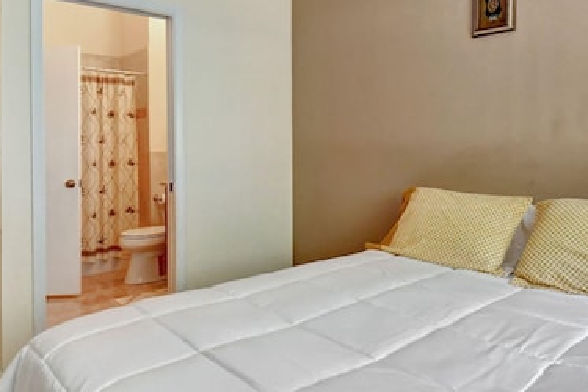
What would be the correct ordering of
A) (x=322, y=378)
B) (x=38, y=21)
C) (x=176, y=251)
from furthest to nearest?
(x=176, y=251) → (x=38, y=21) → (x=322, y=378)

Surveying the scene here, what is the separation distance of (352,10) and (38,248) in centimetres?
231

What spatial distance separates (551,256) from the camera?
6.44 feet

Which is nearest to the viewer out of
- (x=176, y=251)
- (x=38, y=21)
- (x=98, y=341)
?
(x=98, y=341)

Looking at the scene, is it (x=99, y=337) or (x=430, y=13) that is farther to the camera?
(x=430, y=13)

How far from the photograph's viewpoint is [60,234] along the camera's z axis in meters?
4.07

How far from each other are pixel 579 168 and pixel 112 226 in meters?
4.03

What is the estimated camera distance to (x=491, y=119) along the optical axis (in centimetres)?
260

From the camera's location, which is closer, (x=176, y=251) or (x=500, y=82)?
(x=500, y=82)

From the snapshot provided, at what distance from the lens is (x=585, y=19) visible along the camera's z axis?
7.48 ft

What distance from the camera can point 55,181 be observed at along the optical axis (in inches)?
161

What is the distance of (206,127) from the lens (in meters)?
3.23

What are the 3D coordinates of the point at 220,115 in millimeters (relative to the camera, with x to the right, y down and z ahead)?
(-476, -523, 3295)

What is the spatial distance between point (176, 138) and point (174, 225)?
1.72 feet

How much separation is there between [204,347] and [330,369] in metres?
0.35

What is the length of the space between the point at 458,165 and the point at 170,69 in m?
1.78

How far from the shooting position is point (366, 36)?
3.17 m

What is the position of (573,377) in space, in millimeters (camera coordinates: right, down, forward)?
(657, 426, 1180)

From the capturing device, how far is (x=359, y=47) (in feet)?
10.6

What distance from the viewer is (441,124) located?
2.81 meters

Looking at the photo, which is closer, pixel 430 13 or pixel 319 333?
pixel 319 333

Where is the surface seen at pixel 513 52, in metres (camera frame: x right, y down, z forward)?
(1.10, -0.72, 2.51)

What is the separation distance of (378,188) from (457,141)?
1.98 feet
